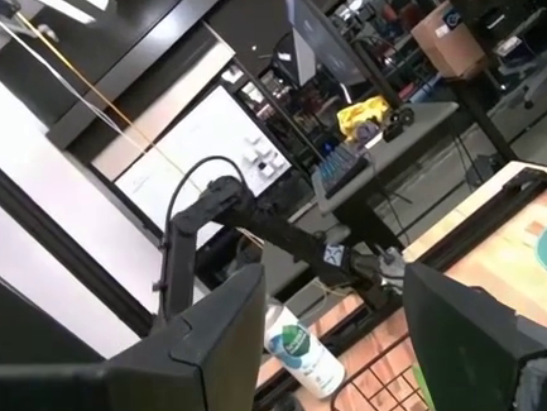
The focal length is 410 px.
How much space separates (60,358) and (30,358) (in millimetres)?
175

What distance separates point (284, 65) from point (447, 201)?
166.7 centimetres

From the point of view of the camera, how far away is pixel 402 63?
3.30 m

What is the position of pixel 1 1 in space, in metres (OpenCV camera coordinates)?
(-1.867, -1.402, 2.959)

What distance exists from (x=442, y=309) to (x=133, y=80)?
376.6 cm

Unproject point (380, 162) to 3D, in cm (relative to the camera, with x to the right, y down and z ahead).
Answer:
(29.5, -11.8, 110.6)

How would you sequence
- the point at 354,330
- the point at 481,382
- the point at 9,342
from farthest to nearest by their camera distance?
the point at 9,342 → the point at 354,330 → the point at 481,382

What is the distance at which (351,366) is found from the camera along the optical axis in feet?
2.37

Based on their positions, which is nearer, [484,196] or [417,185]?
[484,196]

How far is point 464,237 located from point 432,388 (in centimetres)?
75.5

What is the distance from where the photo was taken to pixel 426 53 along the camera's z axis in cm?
242.7

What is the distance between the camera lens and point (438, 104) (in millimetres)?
1135

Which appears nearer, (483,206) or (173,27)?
(483,206)

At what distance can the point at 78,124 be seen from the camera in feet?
11.73

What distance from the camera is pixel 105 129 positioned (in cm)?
360.3

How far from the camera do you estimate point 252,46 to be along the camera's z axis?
11.147 feet

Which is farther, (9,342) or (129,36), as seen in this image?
(129,36)

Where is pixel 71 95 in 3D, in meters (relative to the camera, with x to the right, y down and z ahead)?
(-1.674, -0.914, 3.529)

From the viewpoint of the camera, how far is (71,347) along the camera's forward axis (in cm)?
277.8

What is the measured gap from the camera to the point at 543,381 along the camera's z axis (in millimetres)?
52

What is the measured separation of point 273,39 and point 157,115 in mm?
1168

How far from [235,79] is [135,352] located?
3596mm

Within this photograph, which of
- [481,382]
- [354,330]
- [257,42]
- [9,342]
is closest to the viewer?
[481,382]
